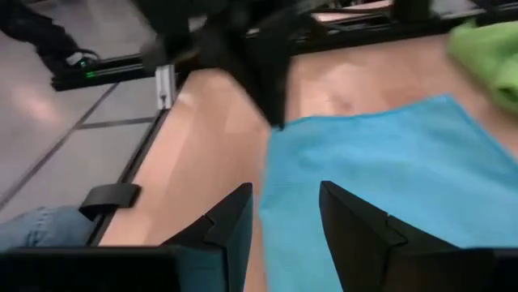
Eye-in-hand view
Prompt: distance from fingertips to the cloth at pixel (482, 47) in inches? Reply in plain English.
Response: The gap is 12.0 inches.

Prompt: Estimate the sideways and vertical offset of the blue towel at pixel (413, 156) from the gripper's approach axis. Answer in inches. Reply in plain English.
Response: The alignment correction needed for the blue towel at pixel (413, 156) in the gripper frame is 4.9 inches to the right and 1.3 inches down.

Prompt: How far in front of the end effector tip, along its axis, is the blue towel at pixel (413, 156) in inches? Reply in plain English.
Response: The blue towel at pixel (413, 156): 4.7 inches.

